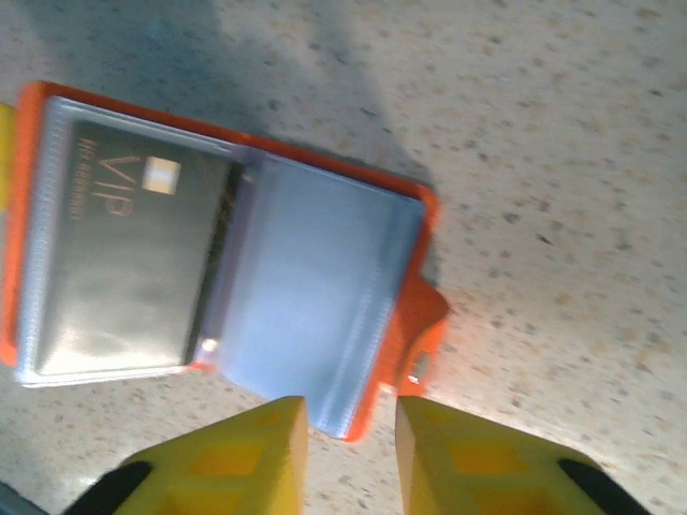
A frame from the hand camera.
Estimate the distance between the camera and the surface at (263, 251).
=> About 158mm from the camera.
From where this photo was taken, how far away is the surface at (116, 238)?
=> About 138mm.
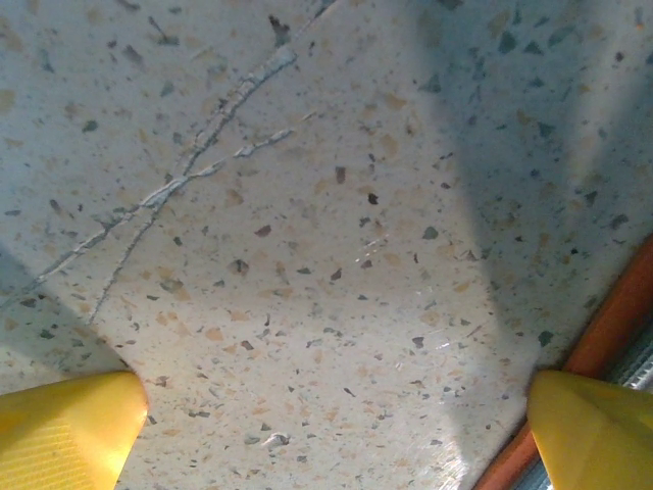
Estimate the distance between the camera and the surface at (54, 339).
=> About 84mm from the camera.
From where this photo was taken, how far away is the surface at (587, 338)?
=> About 85mm.
